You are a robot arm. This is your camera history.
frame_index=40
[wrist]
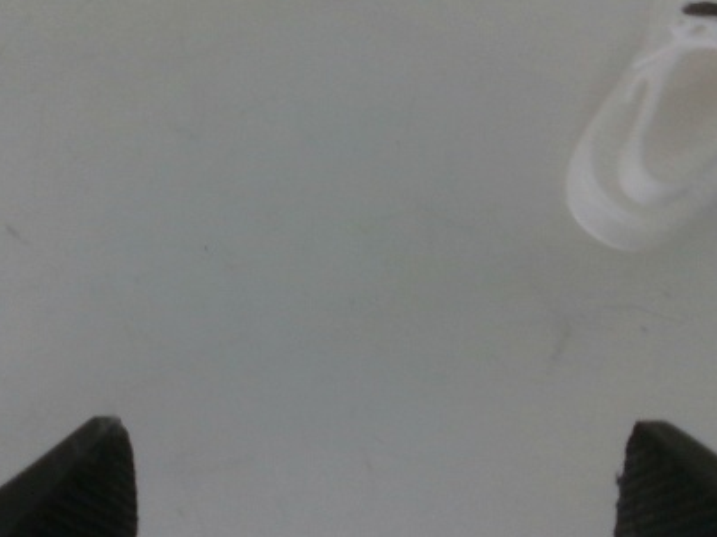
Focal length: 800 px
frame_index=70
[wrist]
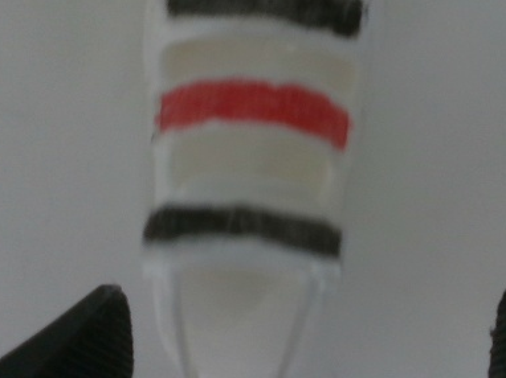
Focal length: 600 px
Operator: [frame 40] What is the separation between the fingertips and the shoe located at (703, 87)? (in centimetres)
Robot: 16.7 cm.
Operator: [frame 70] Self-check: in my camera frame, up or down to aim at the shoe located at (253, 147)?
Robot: Up, in its own frame.
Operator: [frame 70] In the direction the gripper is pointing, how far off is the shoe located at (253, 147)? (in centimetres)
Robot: 1.2 cm ahead.
